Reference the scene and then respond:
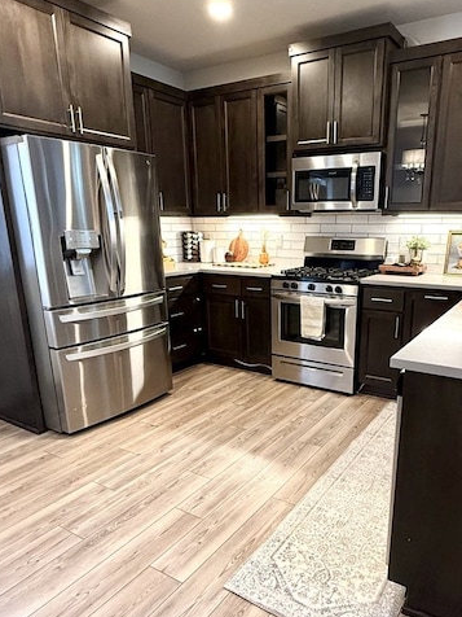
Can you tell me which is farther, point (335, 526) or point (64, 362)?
point (64, 362)

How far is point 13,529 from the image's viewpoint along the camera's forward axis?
209 centimetres

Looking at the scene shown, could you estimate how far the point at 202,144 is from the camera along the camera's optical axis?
4.57 meters

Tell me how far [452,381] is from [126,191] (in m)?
2.50

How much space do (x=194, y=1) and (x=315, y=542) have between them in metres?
3.55

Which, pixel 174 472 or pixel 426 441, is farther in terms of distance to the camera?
pixel 174 472

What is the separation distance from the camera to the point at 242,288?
13.3 ft

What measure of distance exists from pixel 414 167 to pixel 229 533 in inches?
114

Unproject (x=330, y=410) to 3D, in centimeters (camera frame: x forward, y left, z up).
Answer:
(321, -77, -79)

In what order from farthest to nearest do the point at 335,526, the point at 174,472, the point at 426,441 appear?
the point at 174,472 → the point at 335,526 → the point at 426,441

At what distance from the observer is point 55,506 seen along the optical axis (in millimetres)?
2245

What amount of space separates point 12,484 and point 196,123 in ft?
11.7

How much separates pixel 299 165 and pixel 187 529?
2.96 metres

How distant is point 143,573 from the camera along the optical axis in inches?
68.4

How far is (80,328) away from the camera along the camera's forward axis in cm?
295

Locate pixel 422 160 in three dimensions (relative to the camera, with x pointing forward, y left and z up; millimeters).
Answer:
(3287, -1475, 1110)

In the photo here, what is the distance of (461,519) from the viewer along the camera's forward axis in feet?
4.13

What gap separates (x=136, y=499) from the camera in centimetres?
224

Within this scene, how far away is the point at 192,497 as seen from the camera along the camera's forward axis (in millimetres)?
2226

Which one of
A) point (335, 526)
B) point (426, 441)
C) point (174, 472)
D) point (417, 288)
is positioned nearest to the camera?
point (426, 441)

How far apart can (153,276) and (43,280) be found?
0.81 m

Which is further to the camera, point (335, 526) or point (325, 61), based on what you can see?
point (325, 61)

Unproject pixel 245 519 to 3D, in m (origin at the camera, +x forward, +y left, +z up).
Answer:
(2.01, -0.08, -1.01)
